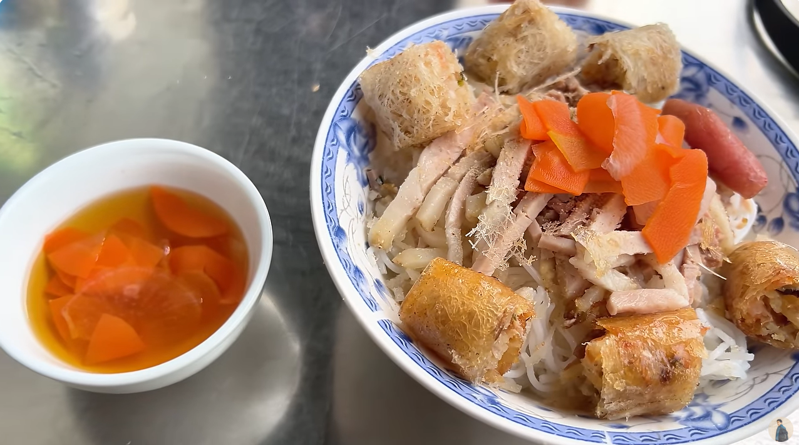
Give your best guess for how wide the crispy spring roll at <466, 320> is. Use millimetres. 30 mm
What does the pink sausage measure across? Use millimetres. 15 mm
gripper aperture needed for the pickled carrot slice at <677, 207>? Use millimetres. 14 mm
Depth estimate for the dipping sauce at <136, 279>, please. Use millimetres. 237 mm
Give me the depth of the pickled carrot slice at <677, 207>. Use millimetres. 244 mm
Camera distance of the crispy spring roll at <466, 320>? Use millimetres. 219 mm
How broad is the dipping sauce at <136, 279>? Use millimetres. 78 mm
Camera distance of the pink sausage? Use millimetres. 273 mm
